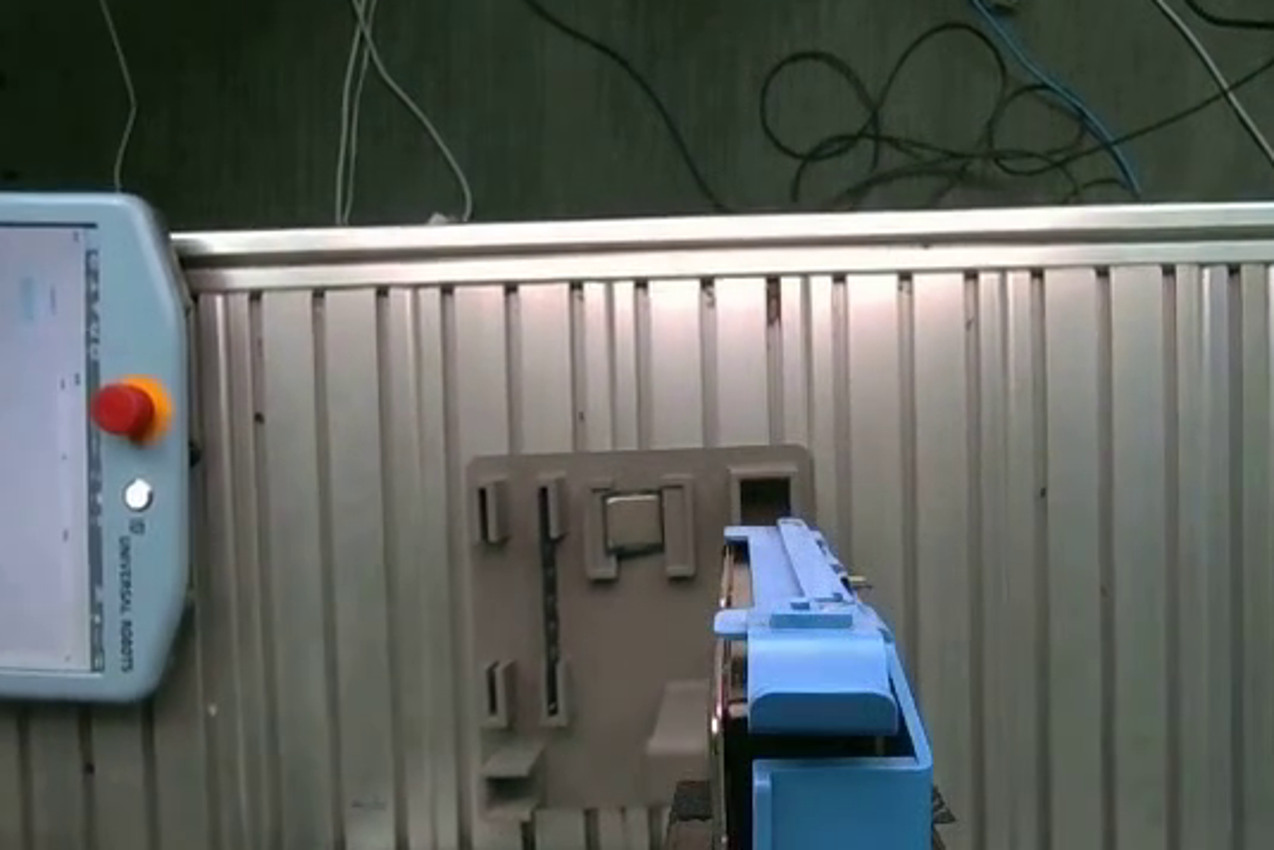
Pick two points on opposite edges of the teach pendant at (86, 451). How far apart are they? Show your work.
Actual span ~ 29.6 cm
Edge pixels: (86, 194), (86, 701)
Span in pixels = 701 - 194 = 507 px
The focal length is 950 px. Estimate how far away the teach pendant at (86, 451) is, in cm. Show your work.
Distance = focal length * actual span / span in pixels = 950 * 29.6 / 507 = 55.5 cm
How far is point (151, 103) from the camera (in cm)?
143.7
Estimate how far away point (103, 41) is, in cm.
143.8
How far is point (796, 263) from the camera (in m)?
0.573
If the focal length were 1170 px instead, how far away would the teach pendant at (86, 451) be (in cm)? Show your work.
Distance = focal length * actual span / span in pixels = 1170 * 29.6 / 507 = 68.3 cm
